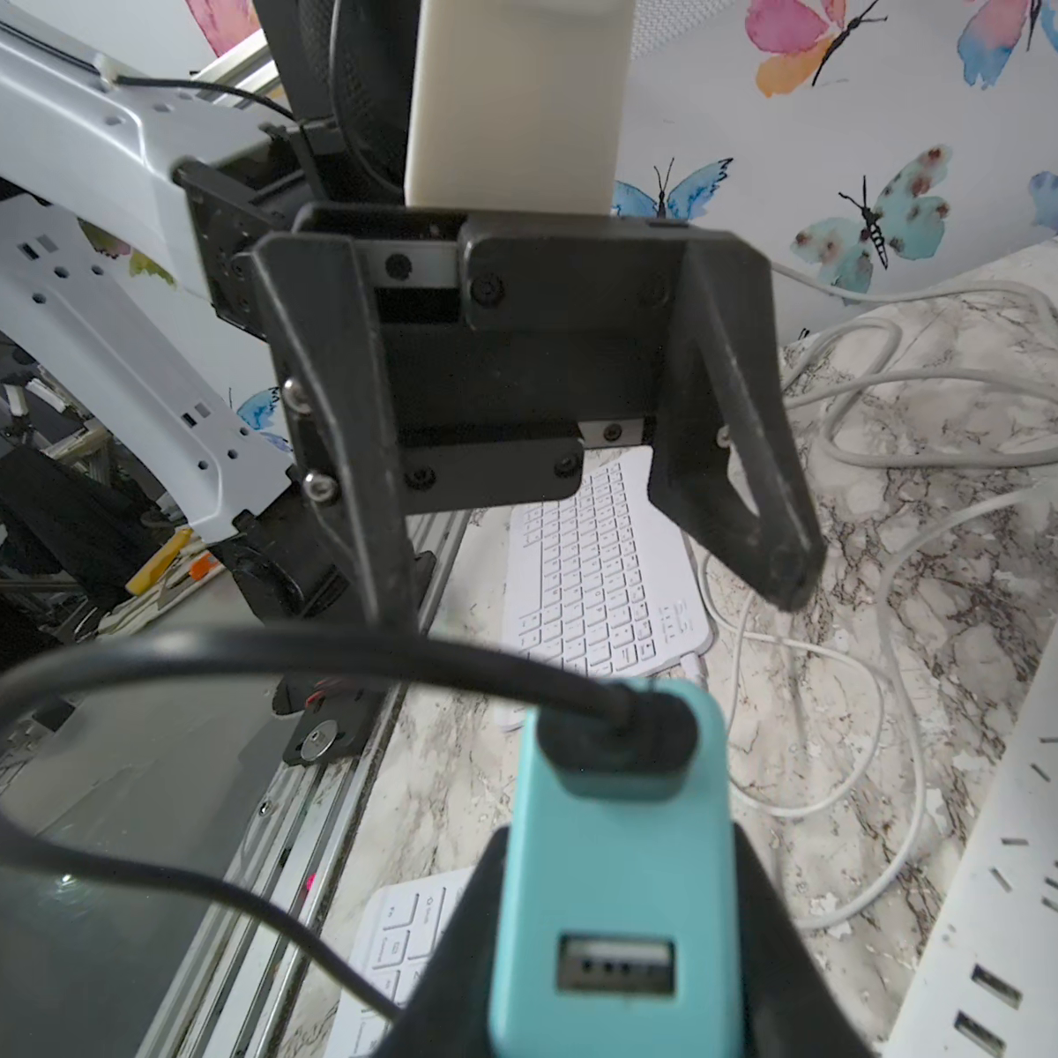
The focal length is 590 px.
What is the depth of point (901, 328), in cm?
51.5
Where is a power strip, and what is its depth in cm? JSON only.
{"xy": [1004, 979], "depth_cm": 18.1}
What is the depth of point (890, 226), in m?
0.59
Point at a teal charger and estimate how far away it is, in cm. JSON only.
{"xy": [616, 972], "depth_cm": 6.3}
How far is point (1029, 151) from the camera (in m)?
0.54
